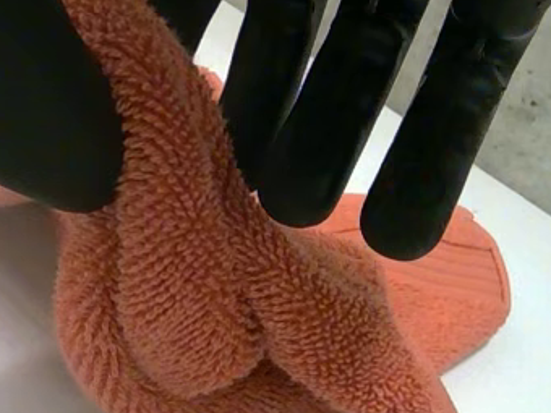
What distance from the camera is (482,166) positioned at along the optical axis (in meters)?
0.67

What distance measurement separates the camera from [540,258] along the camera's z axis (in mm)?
549

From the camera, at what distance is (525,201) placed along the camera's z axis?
0.64 metres

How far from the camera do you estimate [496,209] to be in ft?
1.96

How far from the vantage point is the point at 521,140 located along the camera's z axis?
648mm

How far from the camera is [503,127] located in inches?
25.66
